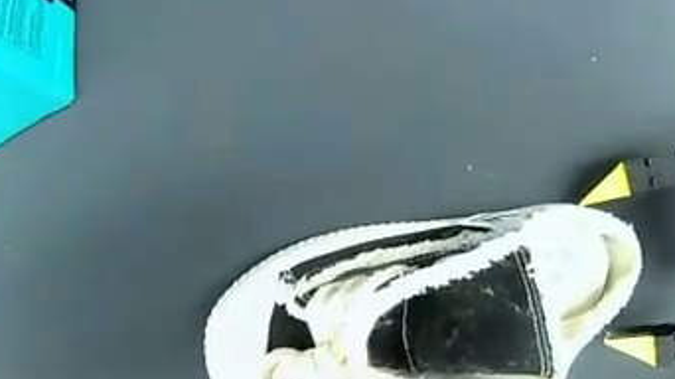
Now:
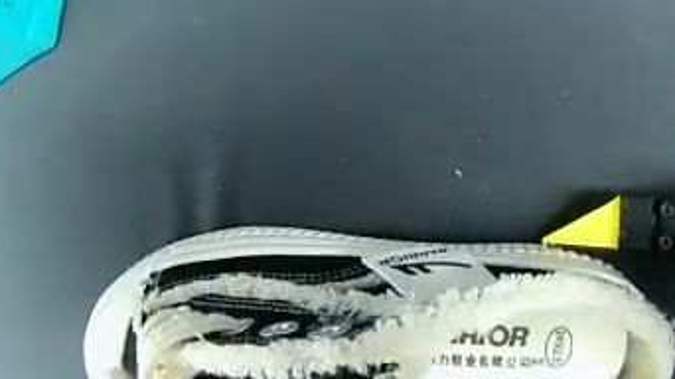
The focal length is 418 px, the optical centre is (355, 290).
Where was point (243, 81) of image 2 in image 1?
[296, 120]
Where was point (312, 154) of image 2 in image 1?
[365, 169]
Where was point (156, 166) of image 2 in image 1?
[223, 197]
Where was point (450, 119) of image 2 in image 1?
[456, 132]
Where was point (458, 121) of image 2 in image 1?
[461, 133]
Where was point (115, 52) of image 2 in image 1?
[153, 102]
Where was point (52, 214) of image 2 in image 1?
[97, 261]
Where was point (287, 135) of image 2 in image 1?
[342, 157]
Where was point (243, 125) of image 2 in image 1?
[303, 153]
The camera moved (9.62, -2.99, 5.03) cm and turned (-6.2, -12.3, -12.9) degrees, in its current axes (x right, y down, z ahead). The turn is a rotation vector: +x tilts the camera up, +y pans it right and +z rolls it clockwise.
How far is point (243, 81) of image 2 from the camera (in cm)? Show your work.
Same point in image 1: (296, 120)
Lens distortion: too large to triangulate
Depth ~ 18.1 cm
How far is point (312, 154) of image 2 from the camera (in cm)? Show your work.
Same point in image 1: (365, 169)
Lens distortion: small
Without the rotation = (365, 169) rotated by (6.2, 12.3, 12.9) degrees = (493, 129)
Parallax in x = 493 - 312 = 181 px
Pixels from centre = 493 - 355 = 138 px
Depth = (focal length * move right - pixels from centre * move ahead) / parallax = (418 * 9.62 - 138 * 5.03) / 181 = (4021.16 - 694.14) / 181 = 3327.02 / 181 = 18.4 cm
